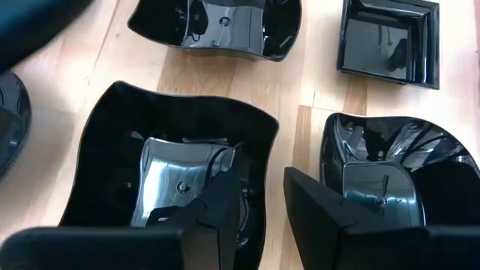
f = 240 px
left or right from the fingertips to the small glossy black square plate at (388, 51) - Right.
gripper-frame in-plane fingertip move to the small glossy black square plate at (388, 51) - 0.087 m right and 0.055 m up.
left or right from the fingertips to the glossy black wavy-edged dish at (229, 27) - Left.
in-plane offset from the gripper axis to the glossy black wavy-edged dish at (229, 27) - 0.019 m left and 0.069 m up.
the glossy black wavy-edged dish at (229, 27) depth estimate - 0.163 m.
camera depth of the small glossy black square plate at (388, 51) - 0.159 m.
